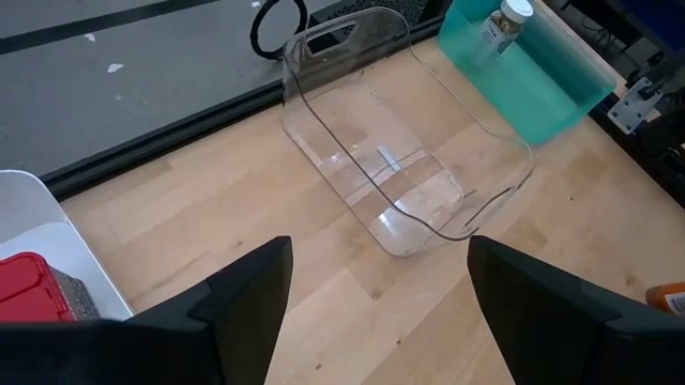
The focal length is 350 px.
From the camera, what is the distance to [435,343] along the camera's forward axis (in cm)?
36.2

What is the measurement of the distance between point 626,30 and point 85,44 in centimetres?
286.5

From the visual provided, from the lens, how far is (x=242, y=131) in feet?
1.320

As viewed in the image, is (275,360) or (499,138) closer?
(275,360)

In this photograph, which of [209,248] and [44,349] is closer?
[44,349]

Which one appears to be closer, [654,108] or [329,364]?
[329,364]

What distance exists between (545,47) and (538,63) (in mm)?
29

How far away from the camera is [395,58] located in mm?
529

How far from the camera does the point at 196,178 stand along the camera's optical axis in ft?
1.193

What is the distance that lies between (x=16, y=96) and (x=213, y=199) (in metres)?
1.324

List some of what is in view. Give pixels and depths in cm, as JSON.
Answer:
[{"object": "white tray", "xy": [31, 224], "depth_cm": 29.3}, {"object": "red tin", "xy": [26, 283], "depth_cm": 21.4}]

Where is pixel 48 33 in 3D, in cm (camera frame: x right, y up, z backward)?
(-112.6, 61.6, -130.4)

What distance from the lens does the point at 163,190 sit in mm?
348

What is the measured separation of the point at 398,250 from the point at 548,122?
0.307 m

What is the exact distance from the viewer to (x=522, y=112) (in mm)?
518

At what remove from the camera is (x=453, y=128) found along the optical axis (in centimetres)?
50.2

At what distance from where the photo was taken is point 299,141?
418 millimetres

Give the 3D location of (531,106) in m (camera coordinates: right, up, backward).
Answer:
(0.273, 0.131, -0.506)
